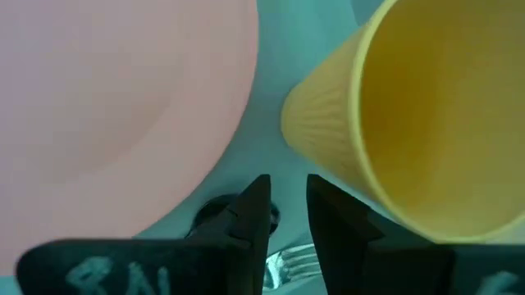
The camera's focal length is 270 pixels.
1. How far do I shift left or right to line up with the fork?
1.0 cm to the right
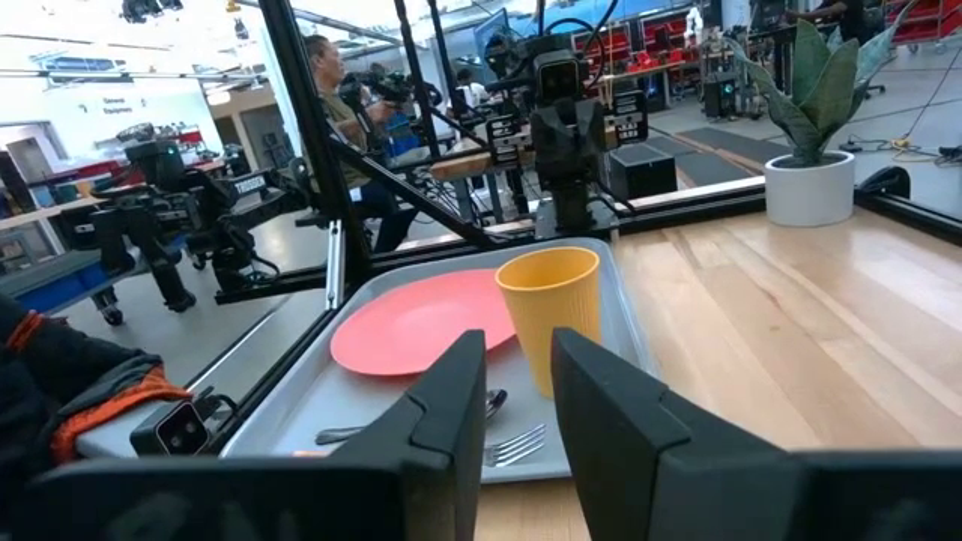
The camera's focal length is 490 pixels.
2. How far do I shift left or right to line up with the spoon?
14.2 cm to the left
